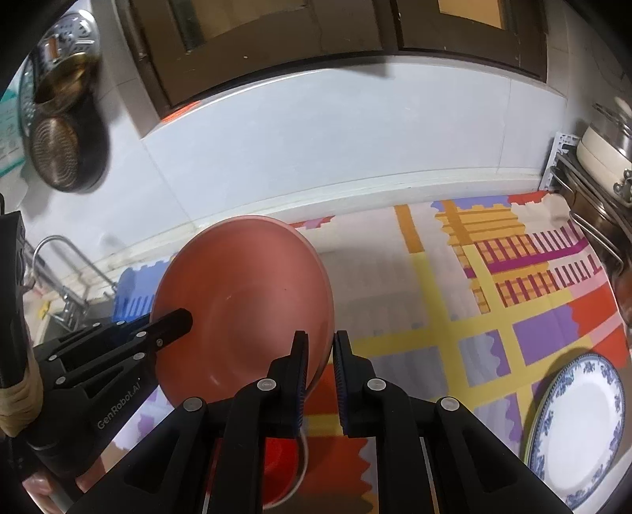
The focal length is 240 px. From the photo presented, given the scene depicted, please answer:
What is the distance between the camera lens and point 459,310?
0.265m

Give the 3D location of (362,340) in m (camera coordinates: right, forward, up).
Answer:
(0.050, 0.272, -0.079)

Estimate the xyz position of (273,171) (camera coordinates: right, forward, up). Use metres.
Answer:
(-0.069, 0.339, 0.150)

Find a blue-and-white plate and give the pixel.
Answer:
(581, 435)

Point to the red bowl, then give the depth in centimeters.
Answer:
(283,470), 19.0 centimeters

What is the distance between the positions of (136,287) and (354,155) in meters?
0.492

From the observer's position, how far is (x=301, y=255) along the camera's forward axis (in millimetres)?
136

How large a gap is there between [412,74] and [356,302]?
0.316 meters

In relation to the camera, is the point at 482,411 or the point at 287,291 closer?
the point at 287,291

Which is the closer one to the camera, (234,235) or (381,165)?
(234,235)

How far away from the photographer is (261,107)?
257 millimetres

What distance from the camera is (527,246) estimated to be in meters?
0.290

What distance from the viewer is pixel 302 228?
387mm

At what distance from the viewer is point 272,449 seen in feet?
0.669

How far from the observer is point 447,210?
0.357 meters

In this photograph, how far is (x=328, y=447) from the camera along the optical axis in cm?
20.4

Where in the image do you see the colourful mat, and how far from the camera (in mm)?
(493, 309), 253 mm

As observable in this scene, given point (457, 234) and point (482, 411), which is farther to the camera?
point (457, 234)

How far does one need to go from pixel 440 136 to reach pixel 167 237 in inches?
20.33

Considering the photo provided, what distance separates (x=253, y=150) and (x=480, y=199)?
1.278ft
